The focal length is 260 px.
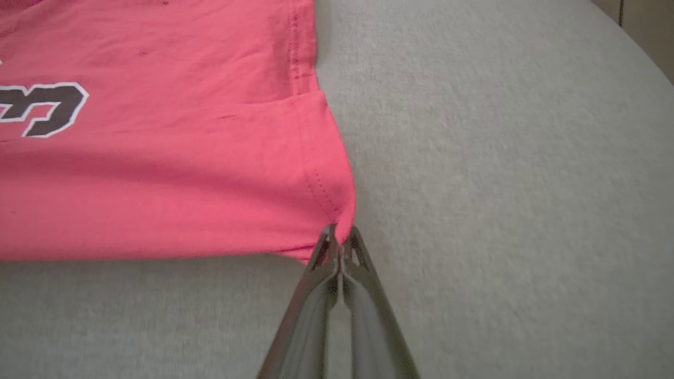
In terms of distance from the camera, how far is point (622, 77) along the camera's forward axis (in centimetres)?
20.4

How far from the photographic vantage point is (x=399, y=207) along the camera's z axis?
13.7cm

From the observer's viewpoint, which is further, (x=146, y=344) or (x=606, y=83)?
(x=606, y=83)

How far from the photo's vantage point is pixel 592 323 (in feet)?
0.41

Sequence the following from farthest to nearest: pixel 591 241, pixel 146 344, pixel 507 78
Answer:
1. pixel 507 78
2. pixel 591 241
3. pixel 146 344

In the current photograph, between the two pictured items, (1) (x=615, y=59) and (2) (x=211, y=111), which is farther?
(1) (x=615, y=59)

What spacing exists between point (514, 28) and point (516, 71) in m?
0.06

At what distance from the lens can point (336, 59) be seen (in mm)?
173

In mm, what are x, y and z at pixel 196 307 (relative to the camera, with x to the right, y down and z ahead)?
(-63, 44, 116)

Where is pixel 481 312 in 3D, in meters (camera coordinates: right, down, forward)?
(0.069, 0.049, 0.123)

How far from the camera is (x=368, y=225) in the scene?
13.2cm

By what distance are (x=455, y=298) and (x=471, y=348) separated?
0.02 meters

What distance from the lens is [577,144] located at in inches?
6.42

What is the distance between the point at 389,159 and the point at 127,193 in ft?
0.44

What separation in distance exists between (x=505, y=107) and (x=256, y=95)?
0.521 ft

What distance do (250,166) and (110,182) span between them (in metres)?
0.07

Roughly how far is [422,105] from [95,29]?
22.1 cm

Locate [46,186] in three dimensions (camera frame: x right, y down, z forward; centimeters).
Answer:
(-14.5, -1.2, 12.3)

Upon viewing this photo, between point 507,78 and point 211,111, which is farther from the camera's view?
point 507,78

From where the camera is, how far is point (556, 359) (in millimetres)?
118

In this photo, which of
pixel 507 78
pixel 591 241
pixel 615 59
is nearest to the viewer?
pixel 591 241

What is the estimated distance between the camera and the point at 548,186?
148mm

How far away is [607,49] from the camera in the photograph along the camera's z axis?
22.2cm
